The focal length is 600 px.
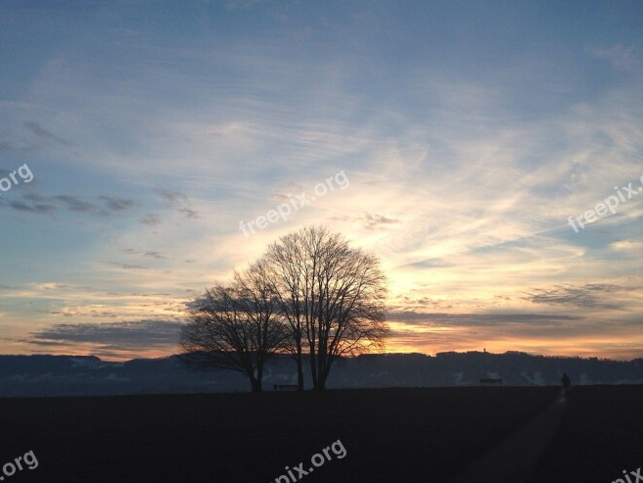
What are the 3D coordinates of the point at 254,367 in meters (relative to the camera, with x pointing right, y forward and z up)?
(-6.93, 63.02, -13.23)

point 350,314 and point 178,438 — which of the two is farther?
point 350,314

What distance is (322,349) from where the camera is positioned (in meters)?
62.1

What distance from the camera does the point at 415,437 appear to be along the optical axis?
80.1 ft

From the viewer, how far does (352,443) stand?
23.0m

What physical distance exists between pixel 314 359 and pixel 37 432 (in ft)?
134

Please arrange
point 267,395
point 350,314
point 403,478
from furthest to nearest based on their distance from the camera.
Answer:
point 350,314
point 267,395
point 403,478

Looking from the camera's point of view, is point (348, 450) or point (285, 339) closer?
point (348, 450)

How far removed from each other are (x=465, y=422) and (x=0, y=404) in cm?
3010

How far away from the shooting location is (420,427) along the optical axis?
90.1 feet

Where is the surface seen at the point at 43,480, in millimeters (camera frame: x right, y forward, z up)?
(-7474, 16286, -6441)

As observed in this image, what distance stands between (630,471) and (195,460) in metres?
13.4

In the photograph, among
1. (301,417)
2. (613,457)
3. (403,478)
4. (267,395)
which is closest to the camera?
(403,478)

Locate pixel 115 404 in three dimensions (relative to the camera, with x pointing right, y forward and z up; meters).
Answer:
(-13.42, 39.49, -10.65)

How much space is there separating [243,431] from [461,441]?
8965 mm

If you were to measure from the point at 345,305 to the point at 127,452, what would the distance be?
1723 inches

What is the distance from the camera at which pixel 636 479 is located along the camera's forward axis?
58.0ft

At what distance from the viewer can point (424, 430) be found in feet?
86.8

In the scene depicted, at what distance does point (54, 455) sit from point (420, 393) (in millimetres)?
39194

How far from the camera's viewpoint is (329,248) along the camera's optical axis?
63.8 meters

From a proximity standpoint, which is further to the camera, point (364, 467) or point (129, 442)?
point (129, 442)

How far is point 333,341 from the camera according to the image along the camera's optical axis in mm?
62734

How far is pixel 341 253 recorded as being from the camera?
63780 millimetres
